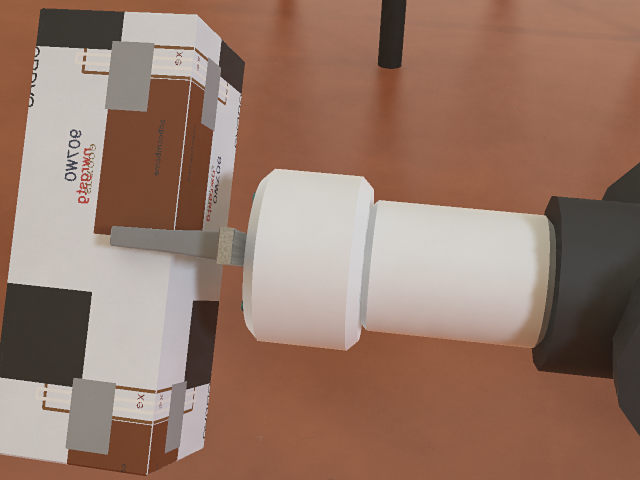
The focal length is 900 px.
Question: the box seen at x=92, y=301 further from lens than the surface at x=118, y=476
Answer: no

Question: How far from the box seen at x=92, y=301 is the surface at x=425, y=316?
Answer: ~13.1 centimetres

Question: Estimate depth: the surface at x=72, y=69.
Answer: ~36.2 centimetres

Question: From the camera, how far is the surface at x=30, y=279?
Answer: ~35.9 centimetres

